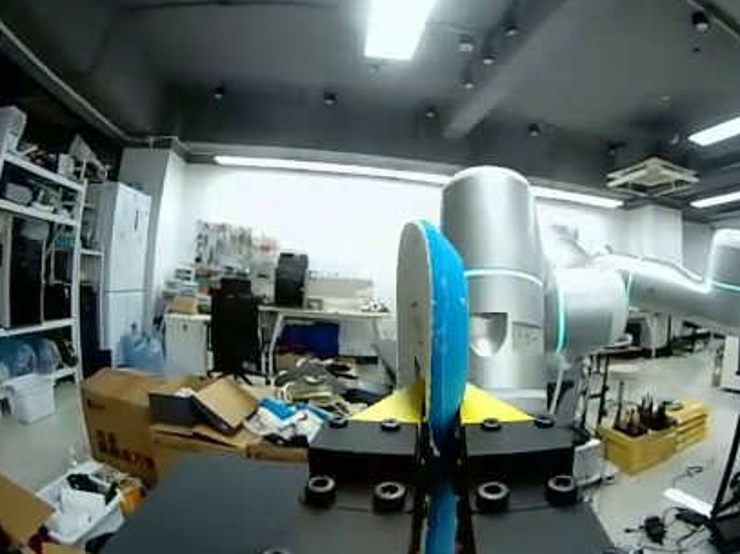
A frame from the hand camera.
What's the distance from my viewpoint to the insole at 440,318?
Answer:
0.10 metres.
Range to the surface at 739,215?
Answer:
4.41 metres.
Need the farther of the surface at 217,400 and the surface at 364,249 from the camera.
Answer:
The surface at 364,249.
Based on this photo, what's the distance between the insole at 440,318 and the surface at 306,213?
Answer:
4.98 metres.
Depth to the surface at 726,22, please.
Answer:
1.60 metres.
